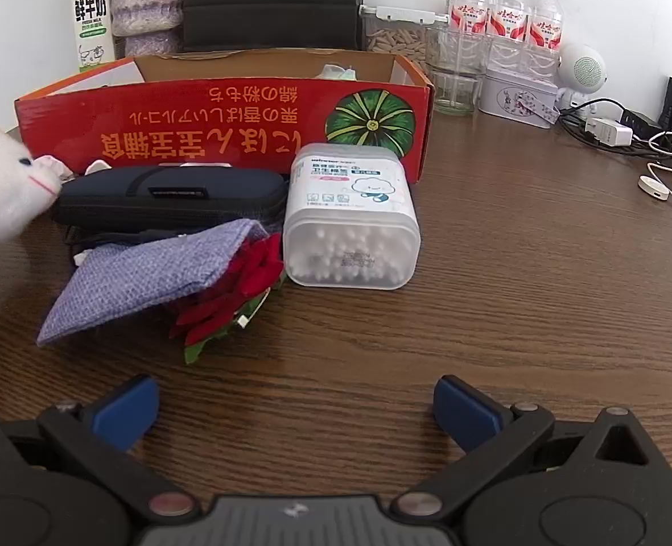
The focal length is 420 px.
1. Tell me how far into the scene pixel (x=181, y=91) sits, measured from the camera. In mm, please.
Pixel (x=181, y=91) sits about 252 millimeters away.
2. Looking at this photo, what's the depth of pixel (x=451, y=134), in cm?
42.6 centimeters.
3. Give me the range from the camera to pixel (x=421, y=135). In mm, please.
Somewhere near 268 millimeters.
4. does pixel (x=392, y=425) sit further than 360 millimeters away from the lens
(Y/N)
N
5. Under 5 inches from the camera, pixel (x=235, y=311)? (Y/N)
N
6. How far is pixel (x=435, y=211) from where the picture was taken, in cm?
Somewhere near 27.9 centimeters.
